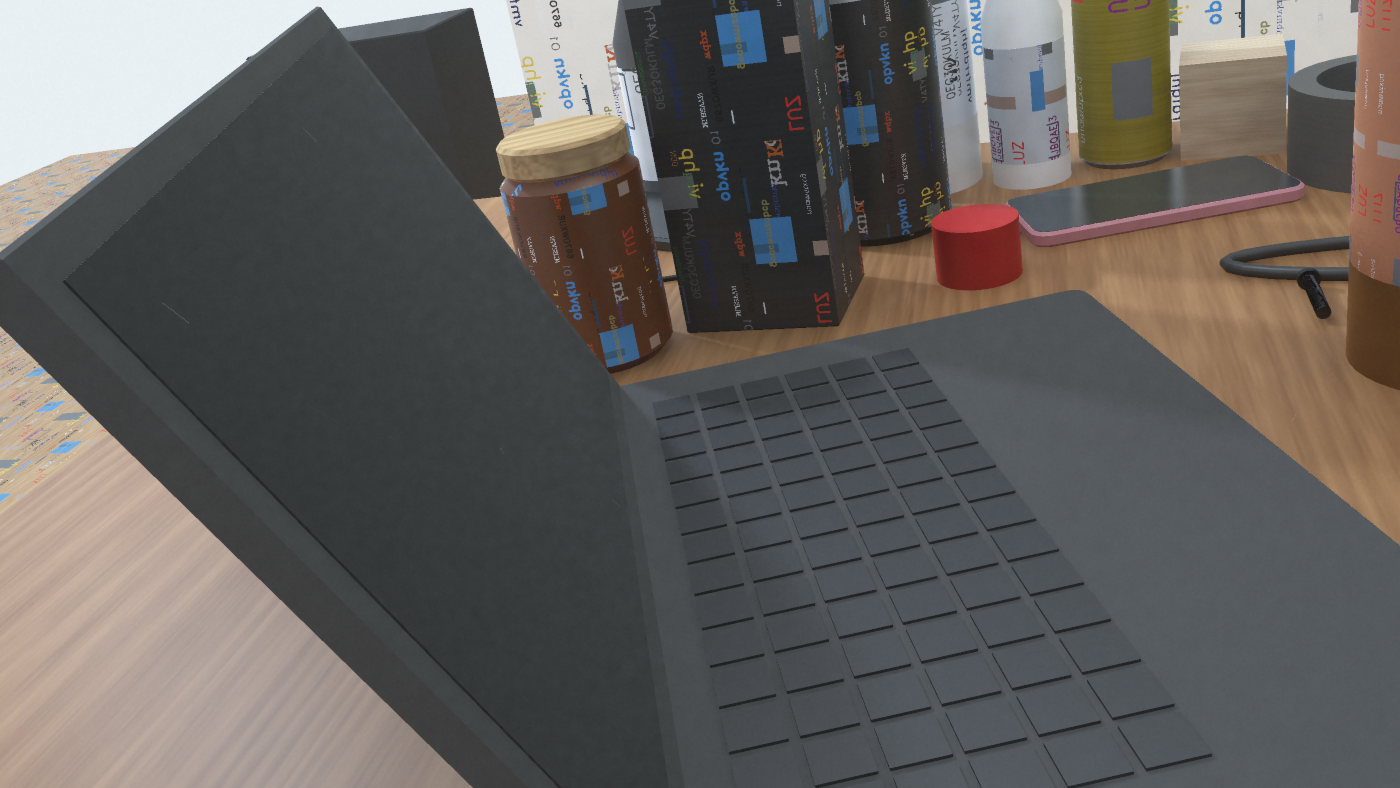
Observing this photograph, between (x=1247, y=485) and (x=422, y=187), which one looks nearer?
(x=1247, y=485)

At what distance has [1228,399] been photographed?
47.7 cm

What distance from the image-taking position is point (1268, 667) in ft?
1.062

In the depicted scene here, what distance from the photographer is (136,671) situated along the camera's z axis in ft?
1.442

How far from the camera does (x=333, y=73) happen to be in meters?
0.437

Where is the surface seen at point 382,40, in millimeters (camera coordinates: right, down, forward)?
(-763, -849, 3053)

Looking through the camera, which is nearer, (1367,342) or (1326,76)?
(1367,342)

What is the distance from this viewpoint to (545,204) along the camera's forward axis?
56.4 centimetres

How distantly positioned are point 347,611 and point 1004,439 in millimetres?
289

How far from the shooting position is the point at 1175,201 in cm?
65.7

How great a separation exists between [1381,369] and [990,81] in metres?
0.327

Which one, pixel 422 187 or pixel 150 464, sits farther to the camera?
pixel 422 187

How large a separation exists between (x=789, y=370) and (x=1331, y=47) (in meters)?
0.752

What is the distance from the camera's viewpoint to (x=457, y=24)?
3.191 metres

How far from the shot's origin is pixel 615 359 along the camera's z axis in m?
0.595

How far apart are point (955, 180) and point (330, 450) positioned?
57.2 centimetres

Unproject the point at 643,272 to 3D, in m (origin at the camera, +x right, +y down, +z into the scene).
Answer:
(-0.026, -0.056, 0.590)
